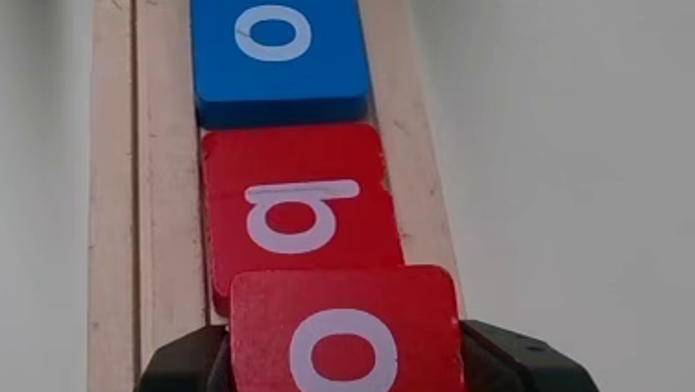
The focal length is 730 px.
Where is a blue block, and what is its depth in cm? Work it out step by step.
Position in the image: (276, 34)
Edge pixels: (193, 50), (363, 42)
Size in the image = sqrt((363 - 193)^2 + (50 - 42)^2) = 170 px
Actual size: about 3.2 cm
Distance = focal length * actual size / size in the image = 730 * 3.2 / 170 = 13.7 cm
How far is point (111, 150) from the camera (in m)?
0.131
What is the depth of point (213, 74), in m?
0.132
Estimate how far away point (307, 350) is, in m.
0.095
